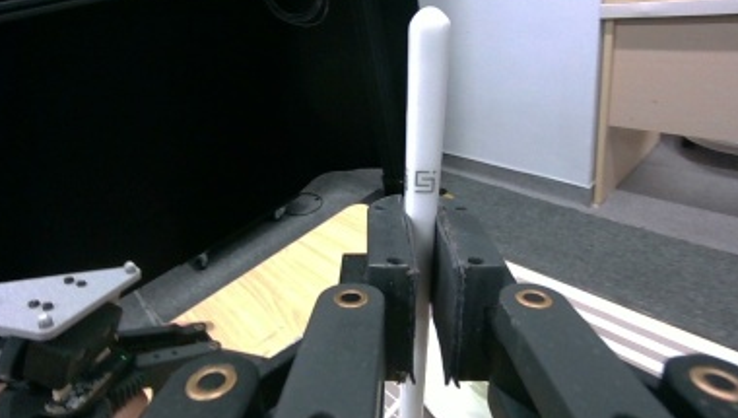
- What depth does the camera see the spot at (672, 156) at (feet)? Digits only.
= 5.5
- distance camera the white plastic chopstick seen at (426, 166)
(Unit: feet) Digits only.
= 0.3
- Is the spot at (416, 197) located more distant from the camera compared to the spot at (371, 70)?
= No
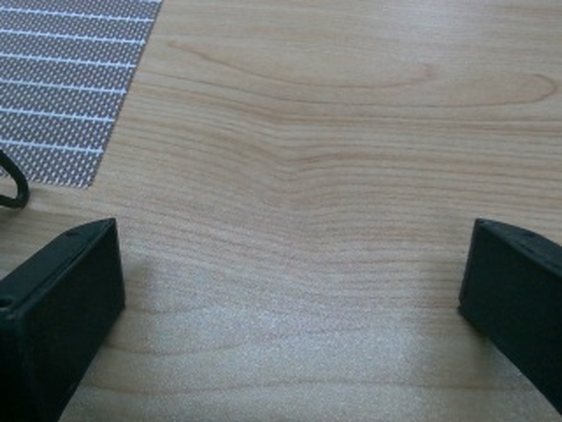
- What depth does the camera see the spot at (6, 192) at (feet)? Digits only.
= 0.4
- distance camera the spot at (478, 132)
(Unit: feet) Digits only.
= 0.4
- Is the spot at (234, 50) located more distant from the camera compared to the spot at (274, 259)?
= Yes
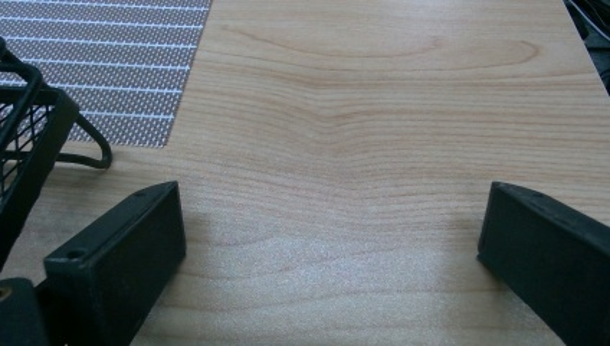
- What depth does the camera see the spot at (202, 287) at (feet)? Digits only.
= 0.3
- distance camera the spot at (147, 280)
(Unit: feet) Digits only.
= 0.2
- Is the spot at (521, 58) located more distant from the camera compared to the spot at (484, 261)?
= Yes
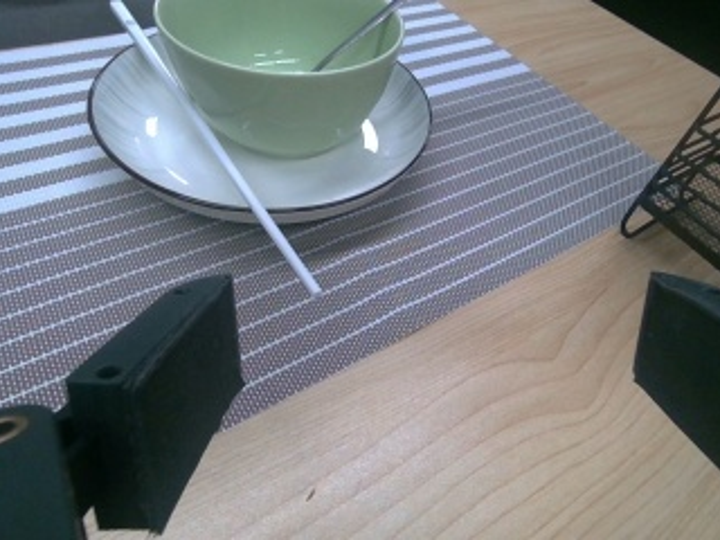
- What depth does the camera see the spot at (73, 352) at (feet)? Digits only.
= 0.7
- distance camera the leaning chopstick seen at (246, 192)
(Unit: feet) Digits only.
= 0.7
- Is the spot at (475, 131) located more distant from the camera compared to the spot at (491, 23)?
= No
